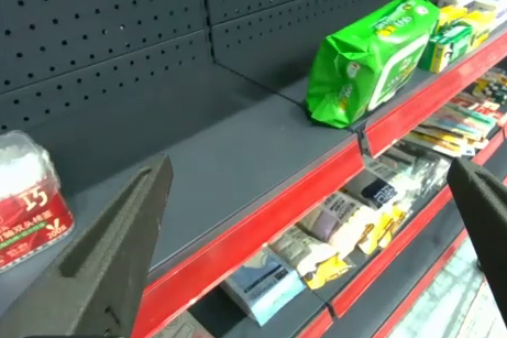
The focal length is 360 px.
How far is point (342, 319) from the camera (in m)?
1.10
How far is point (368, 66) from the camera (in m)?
0.38
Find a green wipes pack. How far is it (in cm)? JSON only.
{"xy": [367, 56], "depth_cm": 37.8}
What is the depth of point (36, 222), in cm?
31.5
